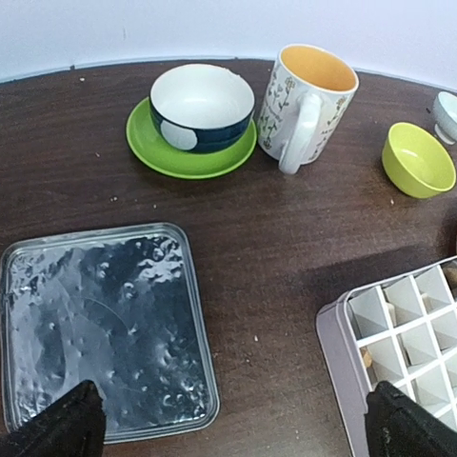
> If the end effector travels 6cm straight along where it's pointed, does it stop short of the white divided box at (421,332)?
Yes
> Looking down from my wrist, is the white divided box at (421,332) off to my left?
No
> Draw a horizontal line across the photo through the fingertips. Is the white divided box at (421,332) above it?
Yes
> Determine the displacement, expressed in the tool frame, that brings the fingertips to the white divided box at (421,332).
Right: 17.7cm, down: 10.2cm and forward: 13.8cm
